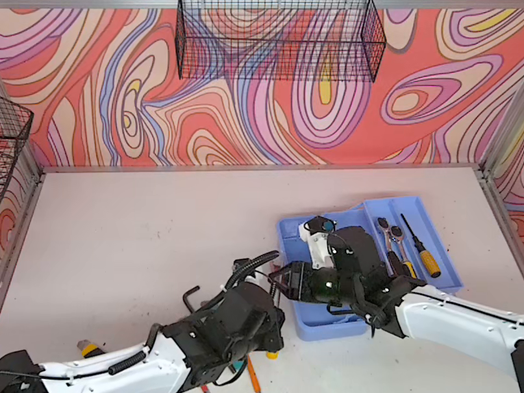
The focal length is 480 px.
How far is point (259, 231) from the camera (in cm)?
110.6
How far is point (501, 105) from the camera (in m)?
1.158
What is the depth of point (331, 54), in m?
1.046
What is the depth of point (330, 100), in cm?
113.6
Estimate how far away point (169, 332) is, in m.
0.612
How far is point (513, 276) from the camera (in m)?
1.043
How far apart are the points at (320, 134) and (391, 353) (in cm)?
55.8
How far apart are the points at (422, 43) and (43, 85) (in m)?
0.848
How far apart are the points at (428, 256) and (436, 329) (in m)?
0.349
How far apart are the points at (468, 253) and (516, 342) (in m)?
0.633
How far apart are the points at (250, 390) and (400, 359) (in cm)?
29.5
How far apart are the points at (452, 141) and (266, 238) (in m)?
0.564
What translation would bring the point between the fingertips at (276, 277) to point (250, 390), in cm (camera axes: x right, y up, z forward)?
-4.8, -20.5, -1.1
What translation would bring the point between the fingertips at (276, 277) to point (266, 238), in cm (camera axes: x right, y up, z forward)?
-0.7, 6.3, 21.4
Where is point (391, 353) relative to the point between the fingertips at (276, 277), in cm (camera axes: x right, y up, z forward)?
22.4, -15.0, 3.3
